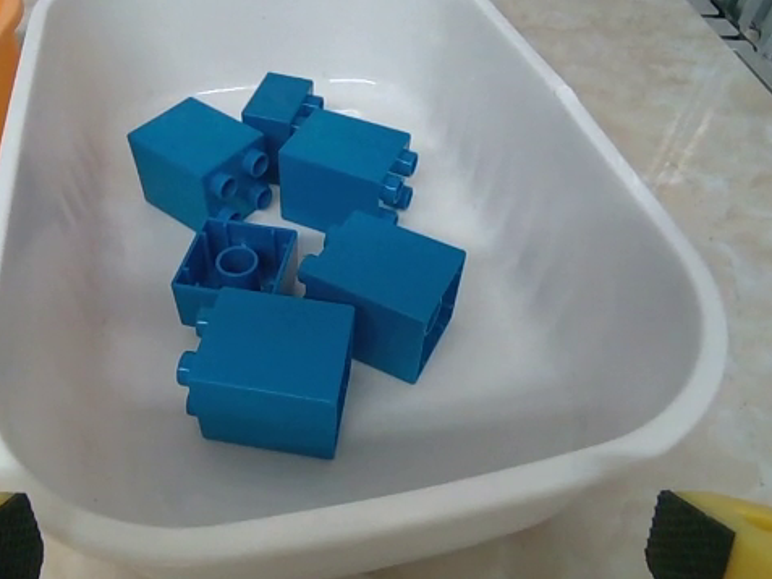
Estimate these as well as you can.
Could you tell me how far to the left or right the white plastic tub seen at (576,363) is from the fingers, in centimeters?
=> Estimate: 6.8 cm to the right.
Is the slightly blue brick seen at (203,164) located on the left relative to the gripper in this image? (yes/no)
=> Yes.
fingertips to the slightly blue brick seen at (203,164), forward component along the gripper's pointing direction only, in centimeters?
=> Looks like 14.5 cm.
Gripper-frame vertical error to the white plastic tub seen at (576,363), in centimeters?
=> You'd move 2.9 cm down.
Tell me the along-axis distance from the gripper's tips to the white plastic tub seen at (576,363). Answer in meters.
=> That'd be 0.089 m.
